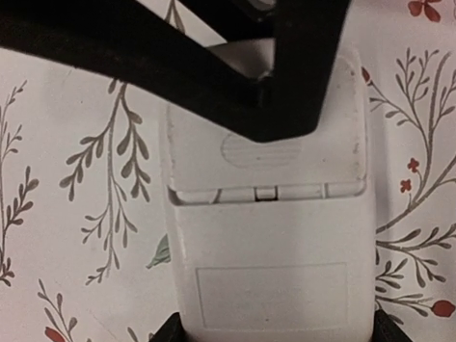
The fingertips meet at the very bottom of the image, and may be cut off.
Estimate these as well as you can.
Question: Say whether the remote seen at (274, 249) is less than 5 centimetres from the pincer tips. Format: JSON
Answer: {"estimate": true}

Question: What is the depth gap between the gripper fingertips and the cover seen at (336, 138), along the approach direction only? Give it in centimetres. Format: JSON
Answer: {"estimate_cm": 0.7}

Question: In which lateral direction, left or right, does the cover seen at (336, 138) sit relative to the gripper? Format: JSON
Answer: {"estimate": "right"}

